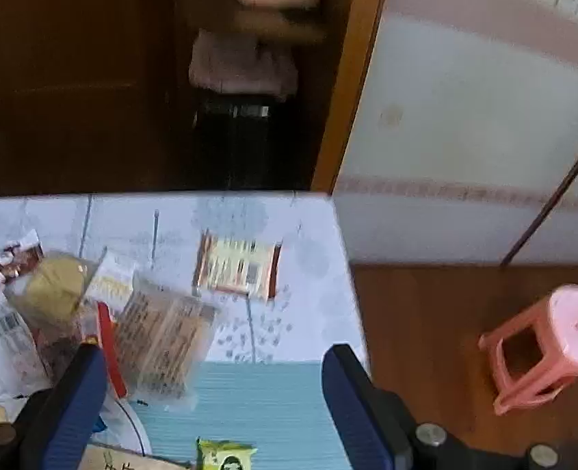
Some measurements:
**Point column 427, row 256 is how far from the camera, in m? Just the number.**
1.312

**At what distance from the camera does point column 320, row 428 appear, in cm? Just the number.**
35.2

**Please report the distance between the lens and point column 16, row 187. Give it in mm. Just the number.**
1280

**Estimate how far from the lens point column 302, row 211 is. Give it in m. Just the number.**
0.505

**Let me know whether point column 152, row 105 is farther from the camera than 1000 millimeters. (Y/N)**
Y

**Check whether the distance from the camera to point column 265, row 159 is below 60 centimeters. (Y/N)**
N

